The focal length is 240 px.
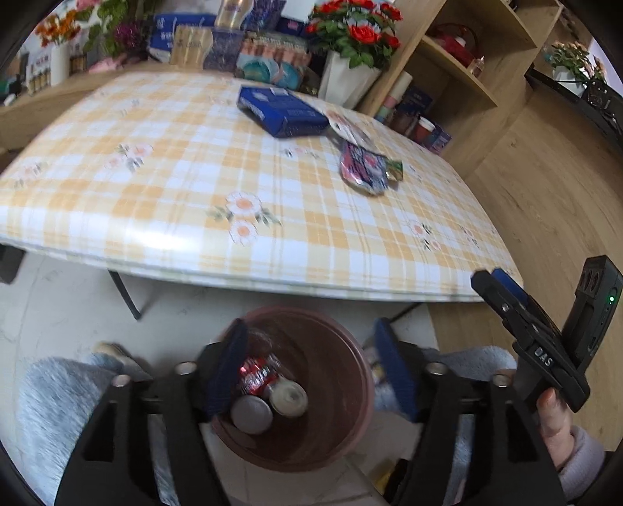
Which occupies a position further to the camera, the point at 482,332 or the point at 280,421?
the point at 482,332

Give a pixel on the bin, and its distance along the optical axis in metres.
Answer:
[351, 374], 0.379 metres

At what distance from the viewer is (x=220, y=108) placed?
36.0 centimetres

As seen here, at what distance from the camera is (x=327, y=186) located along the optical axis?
32.3 centimetres

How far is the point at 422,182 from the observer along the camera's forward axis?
496mm

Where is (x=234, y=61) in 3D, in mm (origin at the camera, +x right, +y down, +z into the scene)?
(-256, -669, 576)

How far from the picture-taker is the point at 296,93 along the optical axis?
0.56 m

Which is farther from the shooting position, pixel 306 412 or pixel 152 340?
pixel 152 340

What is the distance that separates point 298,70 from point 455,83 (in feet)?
2.52

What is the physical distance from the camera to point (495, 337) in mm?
635

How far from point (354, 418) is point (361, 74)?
833mm

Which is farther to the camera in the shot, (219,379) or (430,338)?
(430,338)

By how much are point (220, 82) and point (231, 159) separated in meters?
0.38

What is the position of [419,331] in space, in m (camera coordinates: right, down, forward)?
(0.455, 0.300, 0.890)

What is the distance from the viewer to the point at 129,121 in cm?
25.8

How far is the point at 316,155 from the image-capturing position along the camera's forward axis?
14.33 inches

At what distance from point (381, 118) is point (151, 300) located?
0.93 meters

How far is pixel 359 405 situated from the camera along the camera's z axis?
12.95 inches
